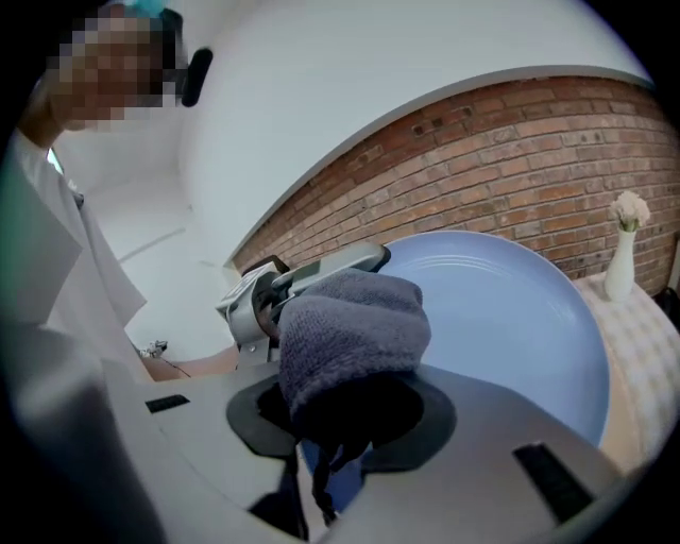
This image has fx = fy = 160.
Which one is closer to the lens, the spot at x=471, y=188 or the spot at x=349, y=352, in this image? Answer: The nearer one is the spot at x=349, y=352.
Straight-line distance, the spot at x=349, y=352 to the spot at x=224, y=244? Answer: 2.05 meters or so.
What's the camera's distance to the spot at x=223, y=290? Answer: 2.01 meters.
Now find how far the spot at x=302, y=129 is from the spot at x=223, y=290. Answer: 2.32 meters or so.
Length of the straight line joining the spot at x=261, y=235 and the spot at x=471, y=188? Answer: It comes to 1.52 meters.
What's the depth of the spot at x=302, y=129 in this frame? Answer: I'd estimate 0.55 meters.
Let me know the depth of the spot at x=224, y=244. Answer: Maybe 1.56 meters.
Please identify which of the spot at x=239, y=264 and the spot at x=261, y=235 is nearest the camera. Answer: It looks like the spot at x=261, y=235 is nearer.
